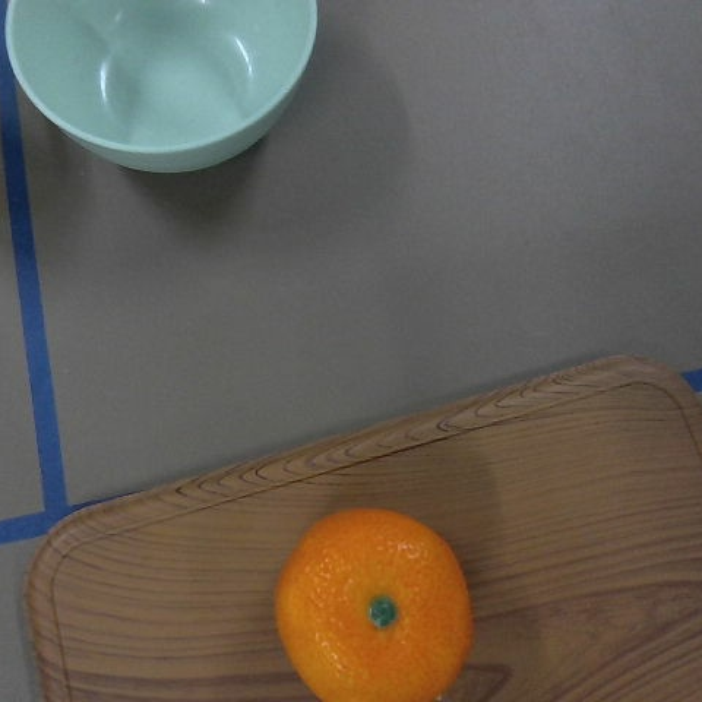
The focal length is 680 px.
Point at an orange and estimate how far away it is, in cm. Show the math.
Location: (375, 628)
Endpoints: (275, 605), (470, 605)
Span in pixels = 470 − 275 = 195 px
Actual span ≈ 6.7 cm
Depth = focal length × actual span ÷ span in pixels = 680 × 6.7 ÷ 195 = 23.4 cm
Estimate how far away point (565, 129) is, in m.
0.34
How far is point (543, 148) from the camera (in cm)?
34.1
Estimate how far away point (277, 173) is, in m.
0.34
